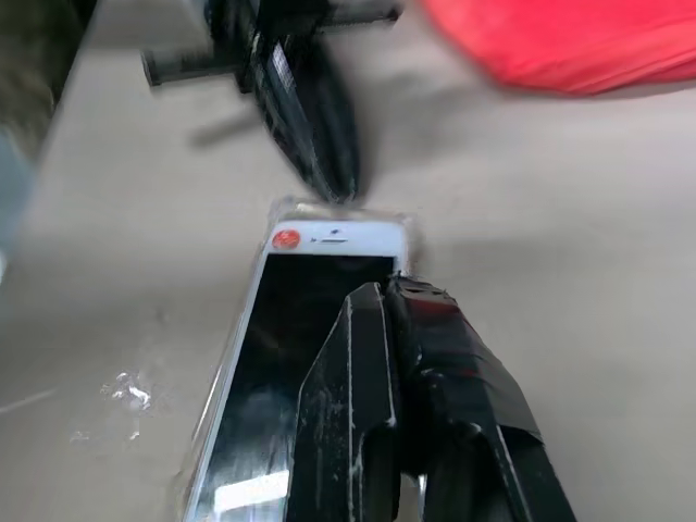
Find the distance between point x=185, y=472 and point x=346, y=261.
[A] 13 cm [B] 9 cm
[B] 9 cm

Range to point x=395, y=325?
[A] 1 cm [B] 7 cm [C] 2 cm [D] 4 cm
[B] 7 cm

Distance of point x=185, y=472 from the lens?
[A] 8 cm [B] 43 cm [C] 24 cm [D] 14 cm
[D] 14 cm

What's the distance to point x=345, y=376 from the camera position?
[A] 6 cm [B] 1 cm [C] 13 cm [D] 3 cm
[A] 6 cm

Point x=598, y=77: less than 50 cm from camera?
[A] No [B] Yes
[B] Yes

